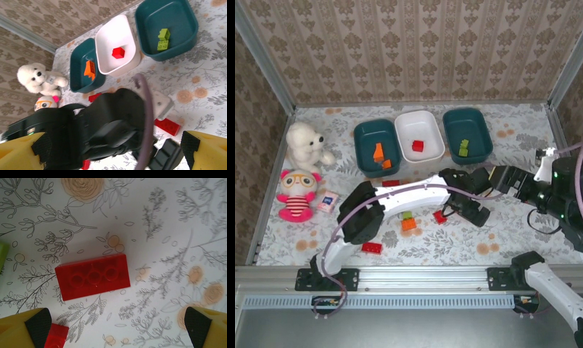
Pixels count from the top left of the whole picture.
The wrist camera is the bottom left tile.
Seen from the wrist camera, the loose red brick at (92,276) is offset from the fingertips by 2 centimeters to the left.
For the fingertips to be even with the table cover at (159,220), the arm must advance 8 centimeters.
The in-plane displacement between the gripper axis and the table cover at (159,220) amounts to 5 centimeters to the right and 5 centimeters up.
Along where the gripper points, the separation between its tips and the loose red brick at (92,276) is 4 centimeters.
